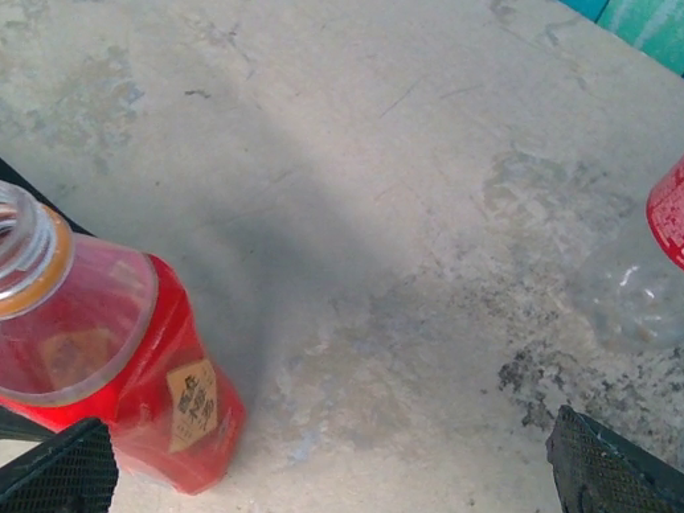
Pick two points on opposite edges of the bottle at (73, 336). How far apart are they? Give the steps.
Actual size ≈ 5.4 cm
Opposite edges: (32, 419), (120, 245)
Size in the image = √((120 − 32)² + (419 − 245)²) = 195 px
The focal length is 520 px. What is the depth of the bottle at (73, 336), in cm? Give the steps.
Distance from the camera = focal length × actual size ÷ size in the image = 520 × 5.4 ÷ 195 = 14.4 cm
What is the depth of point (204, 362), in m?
0.206
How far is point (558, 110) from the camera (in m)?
0.429
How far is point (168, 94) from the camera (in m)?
0.436
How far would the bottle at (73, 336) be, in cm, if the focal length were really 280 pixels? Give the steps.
Distance from the camera = focal length × actual size ÷ size in the image = 280 × 5.4 ÷ 195 = 7.8 cm
